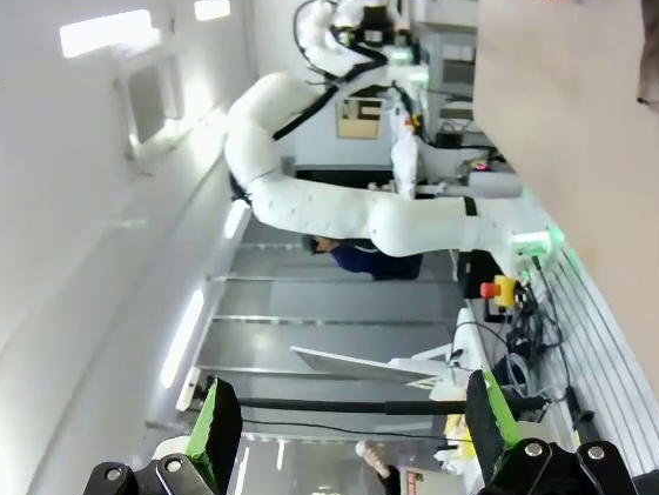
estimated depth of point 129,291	2.56 m.
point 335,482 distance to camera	2.81 m.
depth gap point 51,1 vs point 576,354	0.89 m.
